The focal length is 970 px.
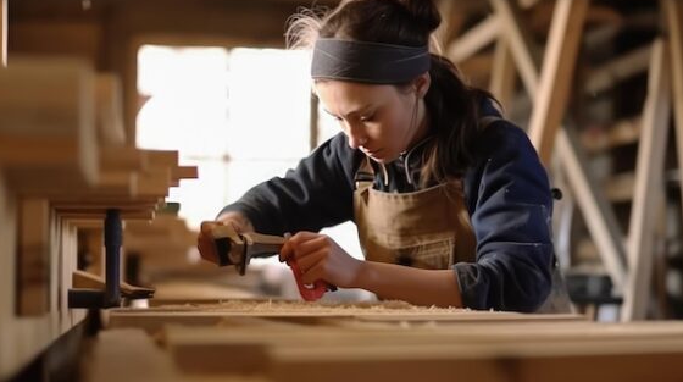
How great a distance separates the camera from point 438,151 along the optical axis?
95.8 inches

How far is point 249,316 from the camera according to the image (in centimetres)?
145

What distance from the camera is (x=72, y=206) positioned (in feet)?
5.20

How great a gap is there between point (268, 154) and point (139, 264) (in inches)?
144

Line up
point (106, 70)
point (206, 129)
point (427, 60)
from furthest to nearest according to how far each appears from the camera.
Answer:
1. point (206, 129)
2. point (106, 70)
3. point (427, 60)

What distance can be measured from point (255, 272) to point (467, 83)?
242 inches

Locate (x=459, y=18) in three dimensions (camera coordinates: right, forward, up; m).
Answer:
(0.76, 6.25, 1.11)

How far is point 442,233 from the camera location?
101 inches

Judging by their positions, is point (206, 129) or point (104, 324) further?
point (206, 129)

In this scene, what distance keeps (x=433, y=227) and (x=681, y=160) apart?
2.39 meters

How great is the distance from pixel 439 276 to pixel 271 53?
7.32 meters

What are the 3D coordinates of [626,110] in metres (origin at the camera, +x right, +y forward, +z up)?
(1.92, 6.51, 0.54)

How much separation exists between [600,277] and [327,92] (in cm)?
291

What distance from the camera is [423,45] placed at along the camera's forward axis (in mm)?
2466

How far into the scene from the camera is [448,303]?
203cm

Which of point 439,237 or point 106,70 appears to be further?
point 106,70

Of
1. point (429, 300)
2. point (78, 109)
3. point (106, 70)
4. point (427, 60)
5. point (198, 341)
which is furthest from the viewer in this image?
point (106, 70)

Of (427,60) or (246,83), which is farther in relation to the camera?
(246,83)

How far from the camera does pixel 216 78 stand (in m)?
9.18

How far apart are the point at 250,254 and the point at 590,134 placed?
16.1ft

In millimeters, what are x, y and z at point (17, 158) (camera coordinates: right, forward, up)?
(-264, 785, 27)

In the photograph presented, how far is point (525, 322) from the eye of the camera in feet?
4.12

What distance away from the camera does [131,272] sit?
17.8 feet
